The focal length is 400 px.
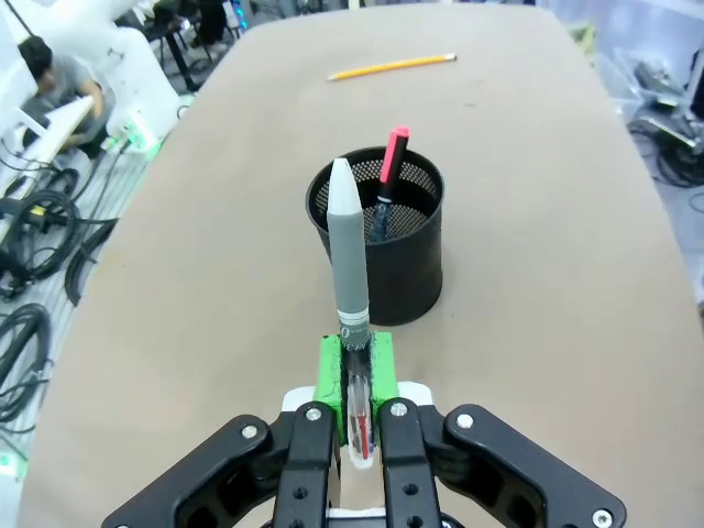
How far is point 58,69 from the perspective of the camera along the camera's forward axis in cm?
114.6

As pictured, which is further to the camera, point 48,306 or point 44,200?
point 44,200

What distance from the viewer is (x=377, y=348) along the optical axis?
130 mm

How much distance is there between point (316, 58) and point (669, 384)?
0.598 m

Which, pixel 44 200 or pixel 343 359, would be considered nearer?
pixel 343 359

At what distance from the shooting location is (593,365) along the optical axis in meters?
0.240

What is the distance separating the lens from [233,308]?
1.054ft

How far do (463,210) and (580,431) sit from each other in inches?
8.04

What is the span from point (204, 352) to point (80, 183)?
72.4 cm

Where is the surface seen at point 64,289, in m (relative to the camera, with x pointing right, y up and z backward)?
(-0.491, -0.030, -0.555)

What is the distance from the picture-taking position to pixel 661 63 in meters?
1.726

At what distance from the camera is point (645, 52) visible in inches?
81.65

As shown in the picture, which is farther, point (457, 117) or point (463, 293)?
point (457, 117)

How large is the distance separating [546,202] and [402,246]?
185mm

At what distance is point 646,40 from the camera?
2178 millimetres

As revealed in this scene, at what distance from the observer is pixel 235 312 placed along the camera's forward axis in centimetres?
31.9

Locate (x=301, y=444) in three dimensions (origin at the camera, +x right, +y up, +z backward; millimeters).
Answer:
(-12, -42, -90)
